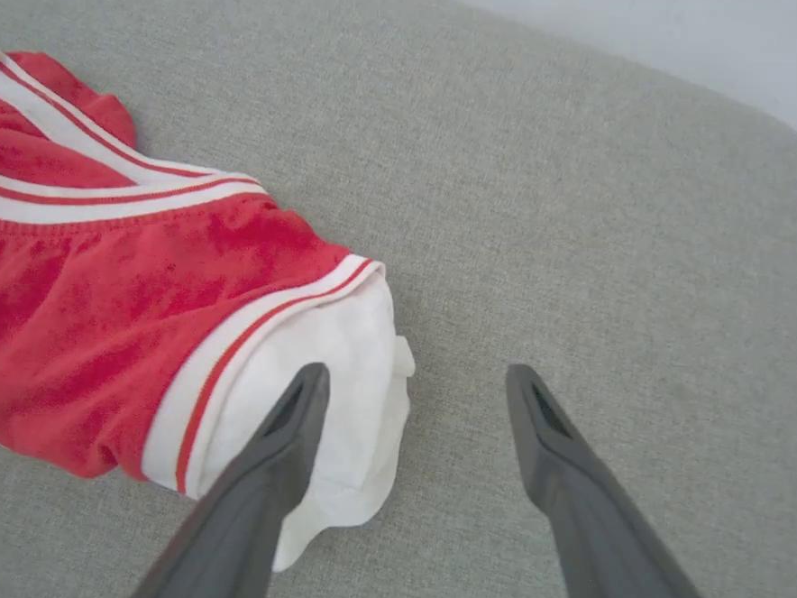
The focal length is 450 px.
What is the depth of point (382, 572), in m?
0.183
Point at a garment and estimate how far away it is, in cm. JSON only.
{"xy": [98, 296], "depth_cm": 15.8}
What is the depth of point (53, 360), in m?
0.151
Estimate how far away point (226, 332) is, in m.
0.143
